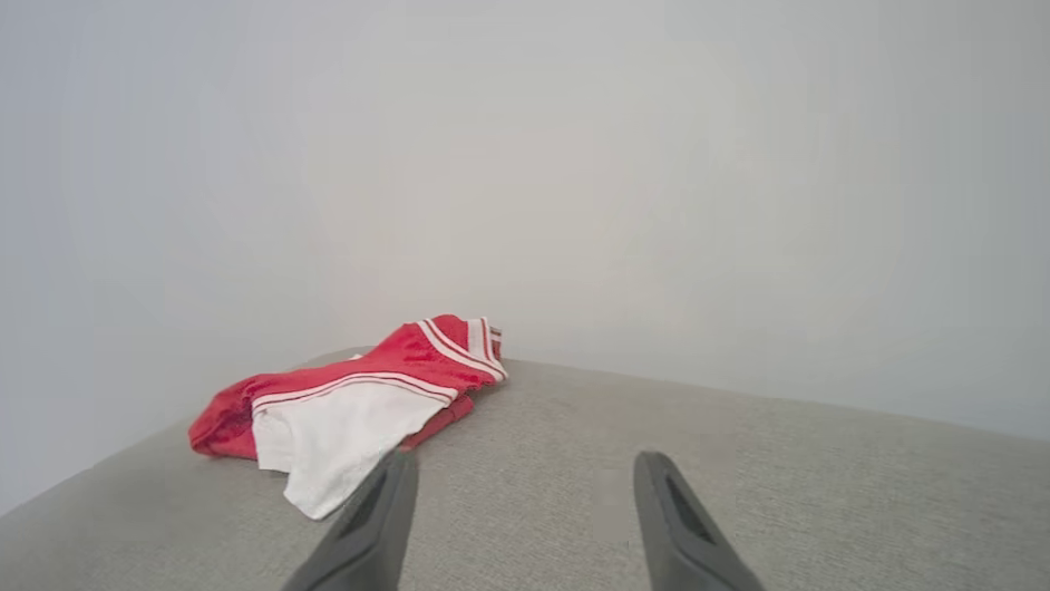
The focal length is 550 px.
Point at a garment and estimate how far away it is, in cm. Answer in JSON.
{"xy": [356, 412], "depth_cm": 39.2}
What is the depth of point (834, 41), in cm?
43.3
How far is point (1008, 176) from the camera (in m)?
0.406
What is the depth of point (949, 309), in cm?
46.3
